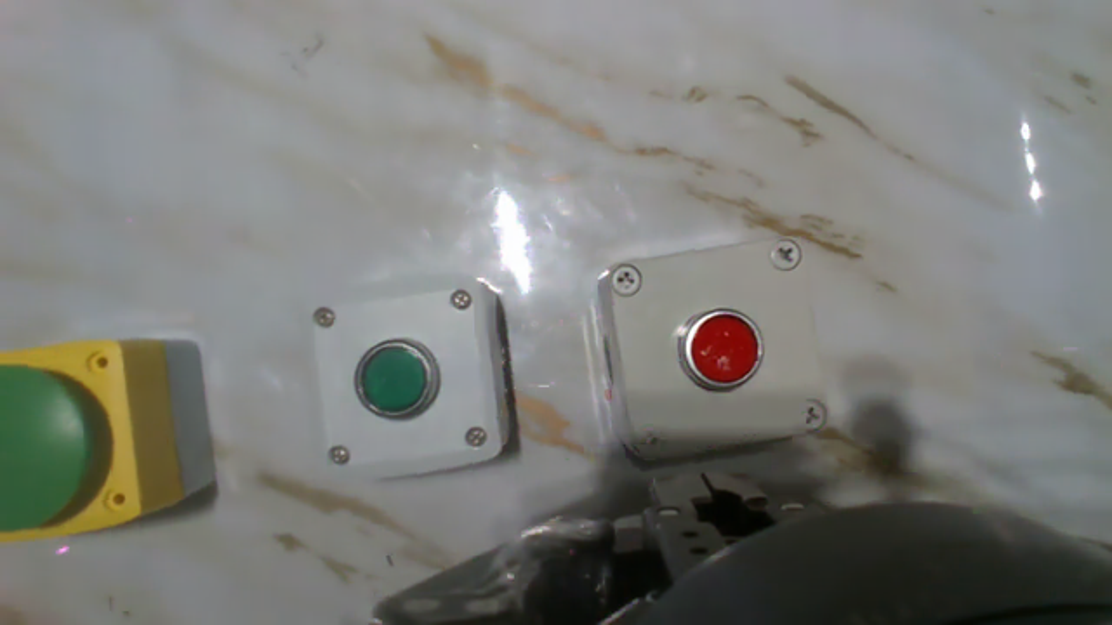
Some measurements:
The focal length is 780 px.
Please work out how wide the red button seen at (723, 344) is.
[a] 2.5 cm
[b] 5.1 cm
=> a
Where along the depth axis is the red button seen at (723, 344), counting from the camera?
[a] 27.1 cm
[b] 14.9 cm
[c] 8.1 cm
=> a
What's the straight distance from the red button seen at (723, 344) over to the green button seen at (47, 441)?
[a] 24.3 cm
[b] 11.2 cm
[c] 52.6 cm
[d] 114.0 cm
=> a
